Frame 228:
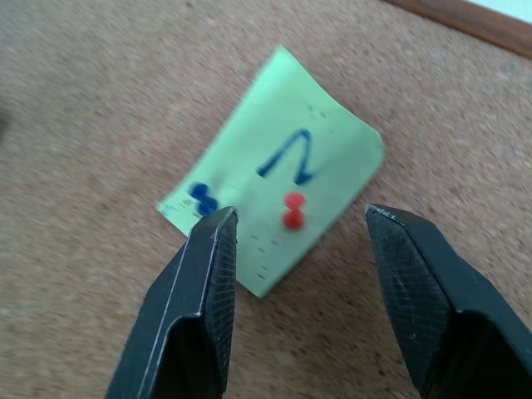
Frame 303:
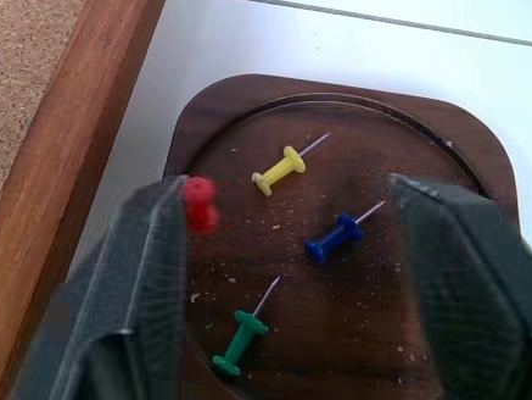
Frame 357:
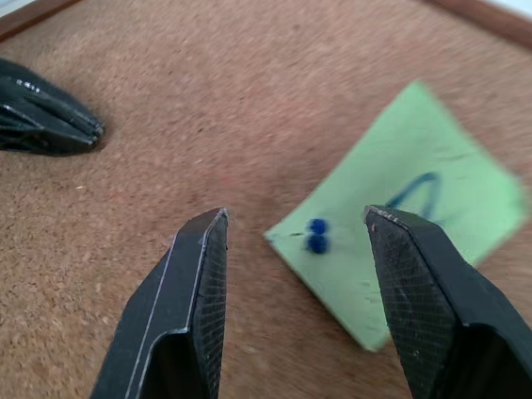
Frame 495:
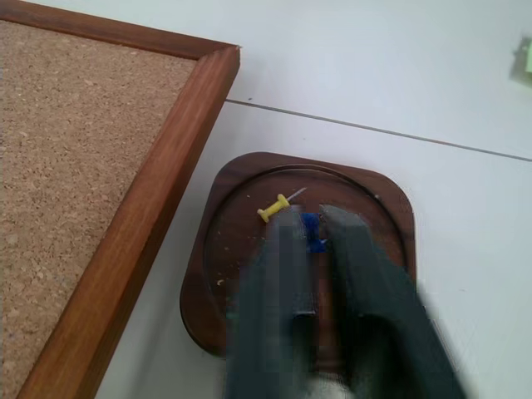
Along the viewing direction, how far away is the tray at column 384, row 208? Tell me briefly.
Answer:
Approximately 146 millimeters.
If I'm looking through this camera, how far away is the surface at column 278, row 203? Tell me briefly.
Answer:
144 millimeters.
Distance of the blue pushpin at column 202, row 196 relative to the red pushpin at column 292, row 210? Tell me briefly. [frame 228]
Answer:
Just about 32 millimeters.
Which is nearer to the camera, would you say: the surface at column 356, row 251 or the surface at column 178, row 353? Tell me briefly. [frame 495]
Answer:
The surface at column 356, row 251 is closest.
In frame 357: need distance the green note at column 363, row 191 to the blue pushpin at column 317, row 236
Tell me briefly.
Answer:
24 millimeters
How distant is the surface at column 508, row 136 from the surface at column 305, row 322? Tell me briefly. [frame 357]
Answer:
My estimate is 103 millimeters.
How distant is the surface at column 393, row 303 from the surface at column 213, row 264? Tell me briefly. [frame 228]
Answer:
Best guess: 49 millimeters.
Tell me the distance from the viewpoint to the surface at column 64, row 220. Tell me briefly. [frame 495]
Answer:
Estimated at 134 millimeters.
